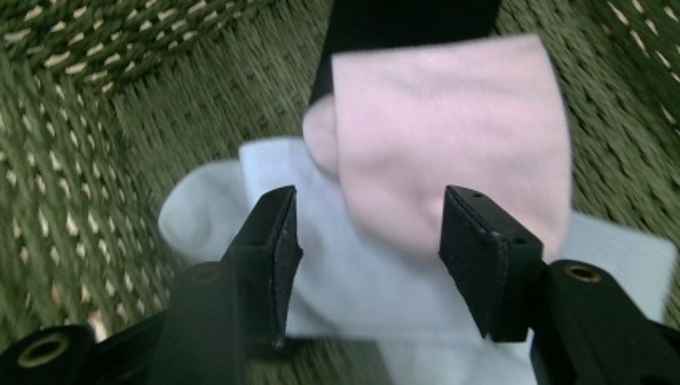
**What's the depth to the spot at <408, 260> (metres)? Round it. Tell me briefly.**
The depth of the spot at <408, 260> is 0.14 metres.

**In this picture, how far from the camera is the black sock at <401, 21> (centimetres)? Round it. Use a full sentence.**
In camera coordinates, the black sock at <401, 21> has a depth of 17 centimetres.

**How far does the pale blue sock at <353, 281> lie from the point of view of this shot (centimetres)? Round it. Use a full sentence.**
The estimated depth of the pale blue sock at <353, 281> from the camera is 14 centimetres.

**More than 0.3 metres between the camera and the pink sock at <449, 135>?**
no

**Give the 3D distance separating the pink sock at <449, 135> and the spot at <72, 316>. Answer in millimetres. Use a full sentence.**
In the real scene, the pink sock at <449, 135> and the spot at <72, 316> are separated by 141 millimetres, point to point.

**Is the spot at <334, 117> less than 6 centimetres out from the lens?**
no

